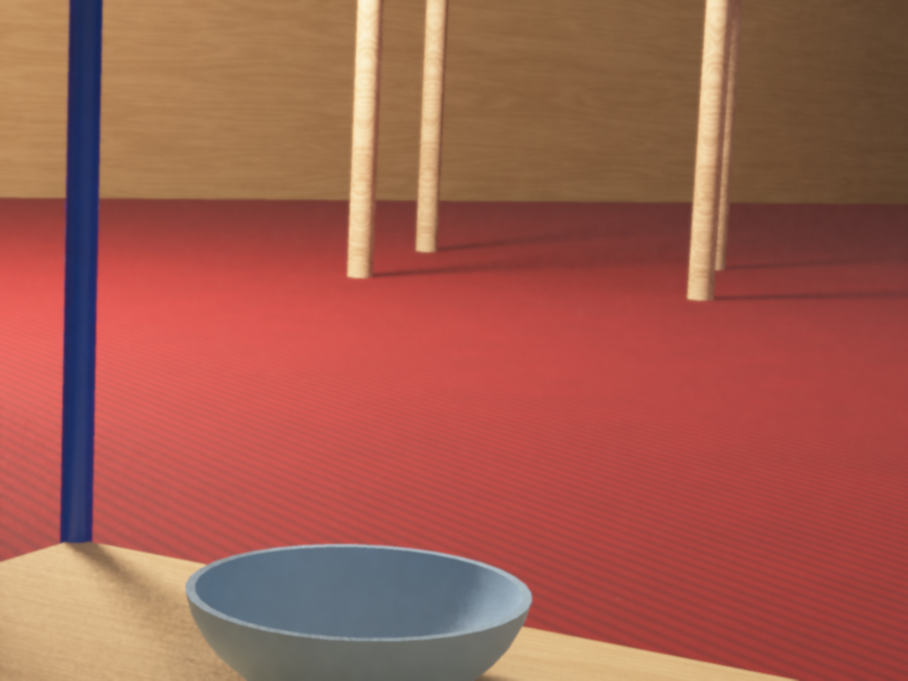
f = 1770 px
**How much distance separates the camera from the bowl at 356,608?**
around 60.8cm

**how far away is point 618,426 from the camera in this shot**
around 113.4cm

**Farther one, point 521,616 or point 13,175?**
point 13,175

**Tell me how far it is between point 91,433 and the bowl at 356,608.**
around 17.4cm

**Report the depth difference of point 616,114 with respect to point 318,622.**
around 314.2cm

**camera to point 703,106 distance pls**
around 188.7cm

